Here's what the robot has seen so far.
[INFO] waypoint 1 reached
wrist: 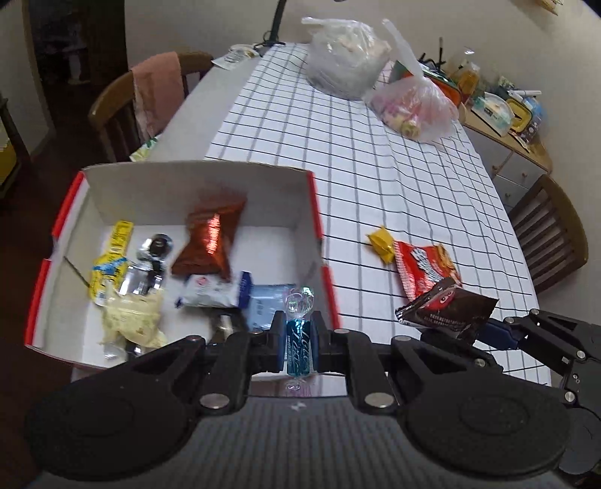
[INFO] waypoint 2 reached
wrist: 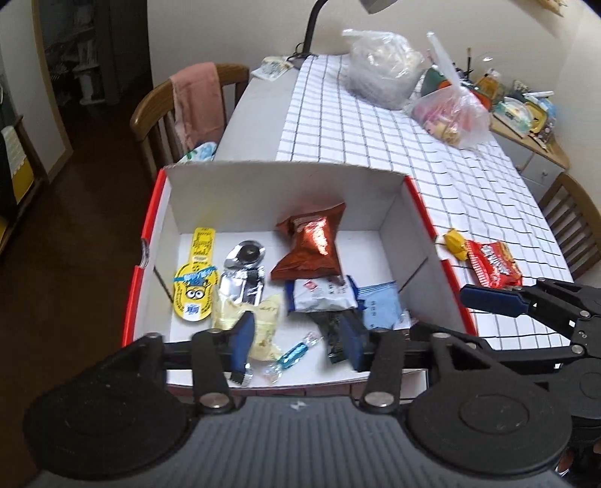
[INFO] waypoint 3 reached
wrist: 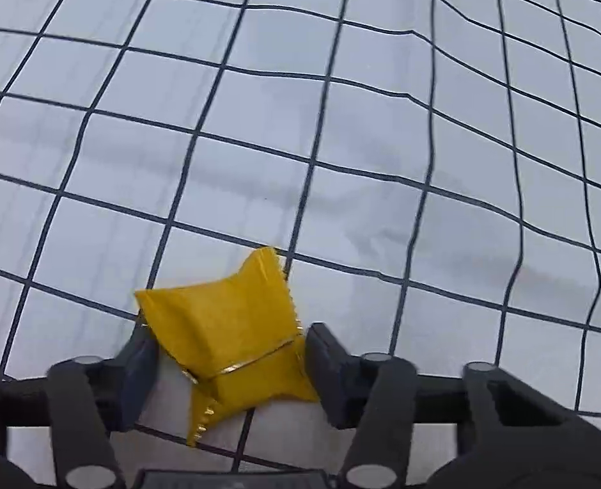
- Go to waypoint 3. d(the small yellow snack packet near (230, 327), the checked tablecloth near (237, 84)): 0.11 m
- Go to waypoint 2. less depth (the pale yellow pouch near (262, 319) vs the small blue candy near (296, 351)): the pale yellow pouch
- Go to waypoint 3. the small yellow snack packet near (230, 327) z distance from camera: 0.15 m
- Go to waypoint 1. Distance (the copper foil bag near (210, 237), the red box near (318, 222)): 0.12 m
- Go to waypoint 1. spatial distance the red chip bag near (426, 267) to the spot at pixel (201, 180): 0.32 m
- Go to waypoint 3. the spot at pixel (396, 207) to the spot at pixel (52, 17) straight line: 0.19 m
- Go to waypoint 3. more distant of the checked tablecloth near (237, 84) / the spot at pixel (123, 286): the checked tablecloth near (237, 84)
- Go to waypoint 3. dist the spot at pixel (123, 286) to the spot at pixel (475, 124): 0.17 m
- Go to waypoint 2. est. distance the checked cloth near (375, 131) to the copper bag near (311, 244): 0.41 m
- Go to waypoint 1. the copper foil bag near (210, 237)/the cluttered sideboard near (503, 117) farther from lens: the cluttered sideboard
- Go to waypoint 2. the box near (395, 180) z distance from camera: 0.31 m
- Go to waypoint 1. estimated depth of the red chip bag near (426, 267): 0.37 m
